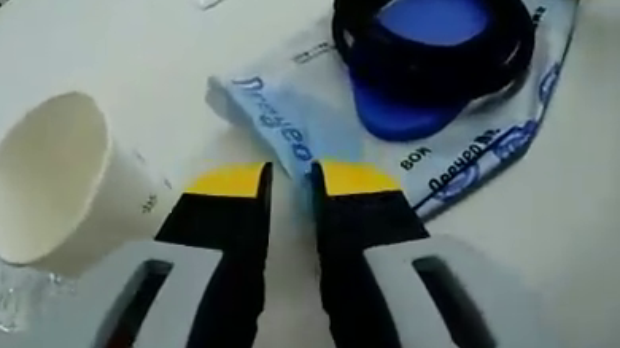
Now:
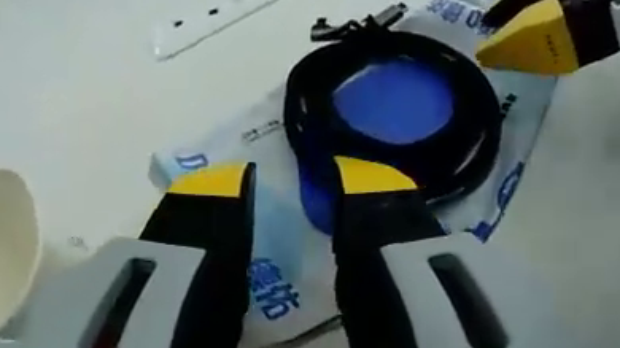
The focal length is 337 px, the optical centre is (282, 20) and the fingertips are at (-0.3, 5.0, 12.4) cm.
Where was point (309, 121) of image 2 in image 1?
[356, 39]
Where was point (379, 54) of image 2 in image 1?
out of view
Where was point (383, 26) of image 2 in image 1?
out of view
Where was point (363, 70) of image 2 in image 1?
out of view
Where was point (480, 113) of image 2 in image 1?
[514, 22]
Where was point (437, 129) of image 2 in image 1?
[477, 33]
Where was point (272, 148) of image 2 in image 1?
[323, 66]
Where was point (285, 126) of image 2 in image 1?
[335, 45]
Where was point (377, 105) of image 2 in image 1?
[418, 19]
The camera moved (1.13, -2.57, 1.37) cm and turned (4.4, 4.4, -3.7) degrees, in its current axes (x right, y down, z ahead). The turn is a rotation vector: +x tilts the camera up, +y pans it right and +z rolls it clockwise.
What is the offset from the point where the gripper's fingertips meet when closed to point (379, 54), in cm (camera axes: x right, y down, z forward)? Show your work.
Match in image 1: out of view, so can't triangulate
Depth by eye ≈ 18.6 cm
Right of the camera ≈ 5.5 cm
Down from the camera ≈ 2.0 cm
Offset = (right, down, depth) − fingertips = (5.5, 2.0, 18.6) − (-0.3, 5.0, 12.4) = (5.8, -3.0, 6.2) cm
Would the fingertips close on that exact spot? no
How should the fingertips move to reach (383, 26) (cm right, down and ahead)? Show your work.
Match in image 1: out of view, so can't triangulate
Depth by eye ≈ 19.2 cm
Right of the camera ≈ 6.0 cm
Down from the camera ≈ 0.4 cm
Offset = (right, down, depth) − fingertips = (6.0, 0.4, 19.2) − (-0.3, 5.0, 12.4) = (6.3, -4.6, 6.8) cm
Would the fingertips close on that exact spot? no
